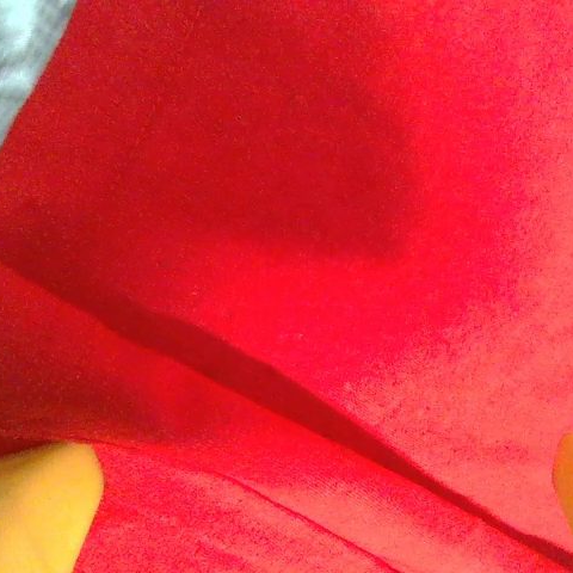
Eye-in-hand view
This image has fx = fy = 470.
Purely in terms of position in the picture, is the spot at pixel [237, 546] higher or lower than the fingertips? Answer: lower
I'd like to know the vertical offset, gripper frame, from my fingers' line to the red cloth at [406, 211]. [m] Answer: 0.037 metres up
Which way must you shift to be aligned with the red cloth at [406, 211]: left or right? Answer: right
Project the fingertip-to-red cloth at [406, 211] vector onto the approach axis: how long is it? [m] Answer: 0.046 metres
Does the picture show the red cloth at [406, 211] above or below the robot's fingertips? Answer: above
